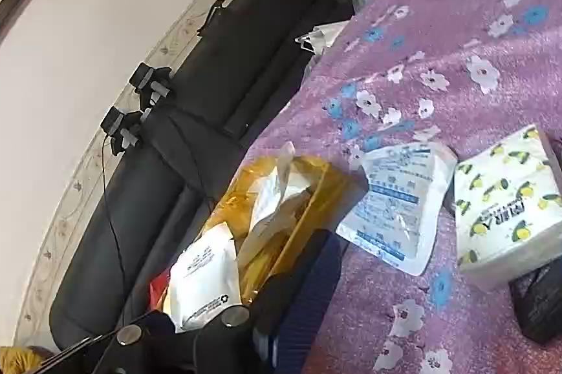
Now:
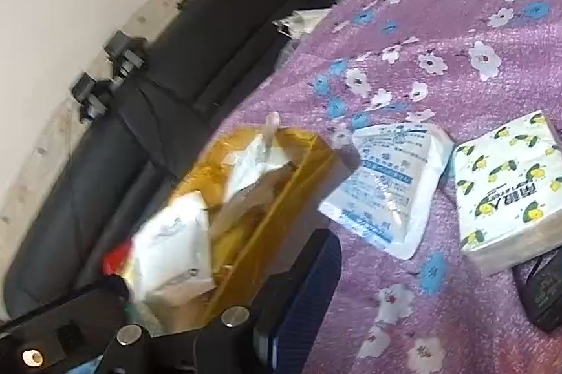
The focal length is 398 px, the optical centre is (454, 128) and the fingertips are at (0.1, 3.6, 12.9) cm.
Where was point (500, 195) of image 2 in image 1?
[492, 214]
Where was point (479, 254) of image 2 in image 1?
[475, 272]
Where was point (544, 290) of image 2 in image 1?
[537, 305]
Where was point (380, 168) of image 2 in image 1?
[387, 191]
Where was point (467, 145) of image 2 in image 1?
[467, 163]
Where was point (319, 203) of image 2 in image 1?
[336, 227]
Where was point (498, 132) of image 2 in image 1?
[494, 149]
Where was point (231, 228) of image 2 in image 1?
[257, 255]
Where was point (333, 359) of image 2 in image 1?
[355, 371]
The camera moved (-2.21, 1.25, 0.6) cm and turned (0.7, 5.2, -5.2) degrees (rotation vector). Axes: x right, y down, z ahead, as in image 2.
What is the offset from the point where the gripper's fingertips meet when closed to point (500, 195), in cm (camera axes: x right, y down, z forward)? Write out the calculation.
In image 1: (492, 214)
Lens distortion: small
Corrected for the turn = (492, 214) rotated by (-0.7, -5.2, 5.2) degrees = (448, 220)
Parallax in x = 448 - 500 = -52 px
Pixels from centre = 448 - 454 = -6 px
Depth = (focal length * move right - pixels from centre * move ahead) / parallax = (398 * (-2.21) - (-6) * 0.6) / (-52) = (-879.58 - (-3.6)) / (-52) = -875.98 / (-52) = 16.8 cm
Right of the camera = (x - centre x) * depth / focal length = (500 - 454) * 16.8 / 398 = 1.9 cm
Down from the camera = (y - centre y) * depth / focal length = (195 - 128) * 16.8 / 398 = 2.8 cm
From the fingertips = (right, down, depth) - fingertips = (1.9, 2.8, 16.8) - (0.1, 3.6, 12.9) = (1.8, -0.8, 3.9) cm
Would closing now pinch that exact spot? no
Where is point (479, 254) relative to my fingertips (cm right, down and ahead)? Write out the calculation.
In image 1: (475, 272)
Lens distortion: small
Corrected for the turn = (475, 272) rotated by (-0.7, -5.2, 5.2) degrees = (425, 277)
Parallax in x = 425 - 479 = -54 px
Pixels from centre = 425 - 454 = -29 px
Depth = (focal length * move right - pixels from centre * move ahead) / parallax = (398 * (-2.21) - (-29) * 0.6) / (-54) = (-879.58 - (-17.4)) / (-54) = -862.18 / (-54) = 16.0 cm
Right of the camera ≈ 1.0 cm
Down from the camera ≈ 5.3 cm
From the fingertips = (right, down, depth) - fingertips = (1.0, 5.3, 16.0) - (0.1, 3.6, 12.9) = (0.9, 1.7, 3.1) cm
Would closing now pinch that exact spot? no
